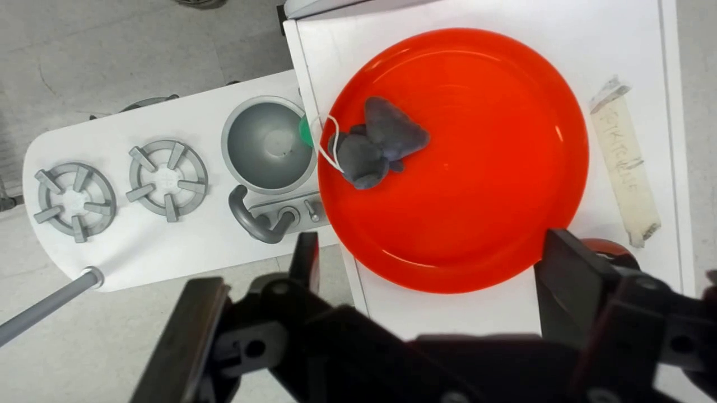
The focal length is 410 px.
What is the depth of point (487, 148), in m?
0.295
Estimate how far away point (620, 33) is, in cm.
27.3
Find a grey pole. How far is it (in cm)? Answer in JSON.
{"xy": [91, 279], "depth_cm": 72.3}
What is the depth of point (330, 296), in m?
1.217
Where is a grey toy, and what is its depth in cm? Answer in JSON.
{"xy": [379, 141], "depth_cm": 26.9}
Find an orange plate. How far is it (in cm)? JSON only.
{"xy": [444, 228], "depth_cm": 30.7}
